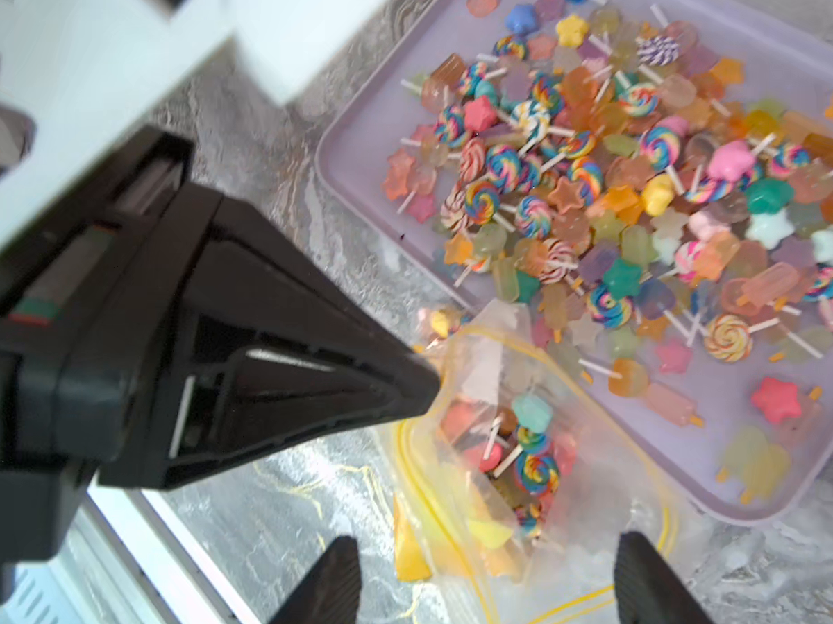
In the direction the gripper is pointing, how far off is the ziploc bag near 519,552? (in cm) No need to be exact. Around 10 cm.
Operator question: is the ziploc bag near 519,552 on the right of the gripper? Yes.
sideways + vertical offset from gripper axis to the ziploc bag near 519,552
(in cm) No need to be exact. Right 2 cm, down 13 cm.
